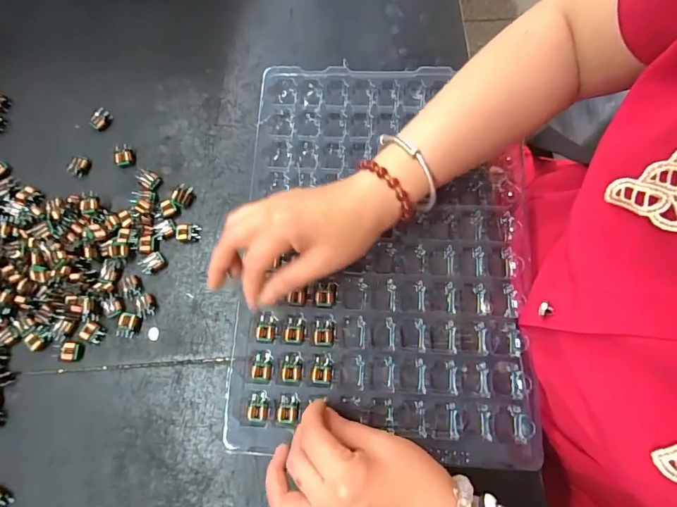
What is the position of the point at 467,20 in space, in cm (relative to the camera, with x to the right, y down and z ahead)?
(39.2, -70.9, 122.4)

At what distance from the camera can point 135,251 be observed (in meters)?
0.36

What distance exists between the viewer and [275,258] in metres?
0.28

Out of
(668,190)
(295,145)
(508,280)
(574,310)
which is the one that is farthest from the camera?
(295,145)

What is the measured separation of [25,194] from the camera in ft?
1.22

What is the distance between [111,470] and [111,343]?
9.9 centimetres

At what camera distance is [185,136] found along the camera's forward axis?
39.0cm

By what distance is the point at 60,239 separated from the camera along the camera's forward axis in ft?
1.16

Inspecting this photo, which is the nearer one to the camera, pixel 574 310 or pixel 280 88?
pixel 574 310

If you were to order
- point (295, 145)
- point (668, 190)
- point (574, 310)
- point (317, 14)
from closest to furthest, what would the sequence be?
point (668, 190) < point (574, 310) < point (295, 145) < point (317, 14)

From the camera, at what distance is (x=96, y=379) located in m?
0.34

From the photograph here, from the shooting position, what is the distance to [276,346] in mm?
323

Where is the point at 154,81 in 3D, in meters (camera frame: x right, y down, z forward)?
(-0.190, -0.177, 0.415)

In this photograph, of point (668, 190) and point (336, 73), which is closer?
point (668, 190)

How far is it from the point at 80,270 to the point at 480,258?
1.117ft

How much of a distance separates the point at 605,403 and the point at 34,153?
0.50 m

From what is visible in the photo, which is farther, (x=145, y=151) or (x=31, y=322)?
(x=145, y=151)

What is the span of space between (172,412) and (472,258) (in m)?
0.28

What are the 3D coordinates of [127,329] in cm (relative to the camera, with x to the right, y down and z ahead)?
(-17.6, 6.4, 33.8)

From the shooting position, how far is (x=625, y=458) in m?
0.21

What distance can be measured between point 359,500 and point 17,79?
0.50m

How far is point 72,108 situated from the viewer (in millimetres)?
401

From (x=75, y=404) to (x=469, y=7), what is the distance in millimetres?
1389
